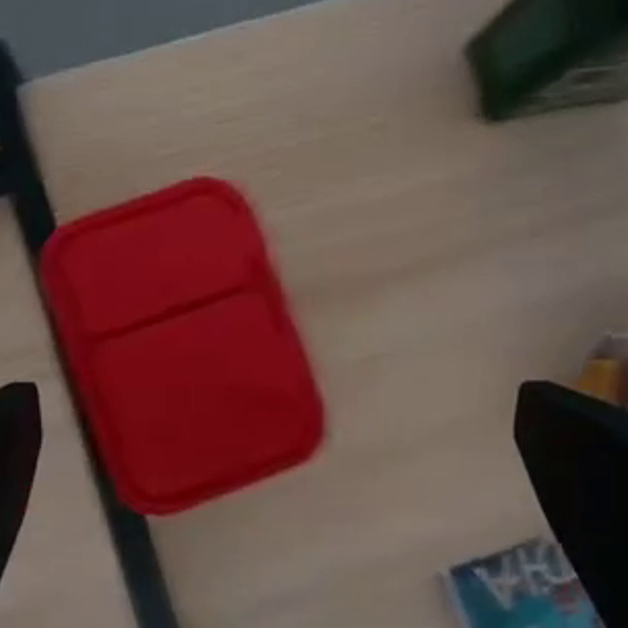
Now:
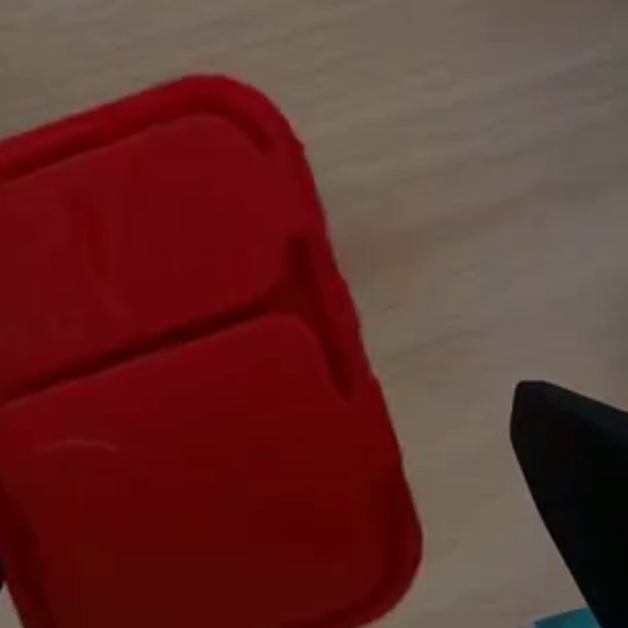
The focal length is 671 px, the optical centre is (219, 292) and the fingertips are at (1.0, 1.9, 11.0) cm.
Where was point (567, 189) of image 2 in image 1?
[452, 255]
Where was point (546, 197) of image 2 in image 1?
[439, 260]
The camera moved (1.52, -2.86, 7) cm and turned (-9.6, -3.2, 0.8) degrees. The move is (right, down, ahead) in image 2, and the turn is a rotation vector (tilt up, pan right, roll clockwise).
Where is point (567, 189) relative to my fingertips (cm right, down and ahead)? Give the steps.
In image 1: (452, 255)
Lens distortion: small
With the camera's turn undone = (452, 255) rotated by (9.6, 3.2, -0.8) degrees = (500, 134)
Shift in x = 500 - 567 = -67 px
Pixels from centre = 500 - 219 = 281 px
Depth = (focal length * move right - pixels from centre * move ahead) / shift = (671 * 1.52 - 281 * 7) / (-67) = (1019.92 - 1967) / (-67) = -947.08 / (-67) = 14.1 cm
Right of the camera = (x - centre x) * depth / focal length = (567 - 219) * 14.1 / 671 = 7.3 cm
Down from the camera = (y - centre y) * depth / focal length = (189 - 292) * 14.1 / 671 = -2.2 cm
Offset = (right, down, depth) - fingertips = (7.3, -2.2, 14.1) - (1.0, 1.9, 11.0) = (6.3, -4.1, 3.1) cm
Between the fingers? no
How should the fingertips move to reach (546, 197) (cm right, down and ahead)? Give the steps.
In image 1: (439, 260)
Lens distortion: small
With the camera's turn undone = (439, 260) rotated by (9.6, 3.2, -0.8) degrees = (486, 140)
Shift in x = 486 - 546 = -60 px
Pixels from centre = 486 - 219 = 267 px
Depth = (focal length * move right - pixels from centre * move ahead) / shift = (671 * 1.52 - 267 * 7) / (-60) = (1019.92 - 1869) / (-60) = -849.08 / (-60) = 14.2 cm
Right of the camera = (x - centre x) * depth / focal length = (546 - 219) * 14.2 / 671 = 6.9 cm
Down from the camera = (y - centre y) * depth / focal length = (197 - 292) * 14.2 / 671 = -2.0 cm
Offset = (right, down, depth) - fingertips = (6.9, -2.0, 14.2) - (1.0, 1.9, 11.0) = (5.9, -3.9, 3.2) cm
Between the fingers? no
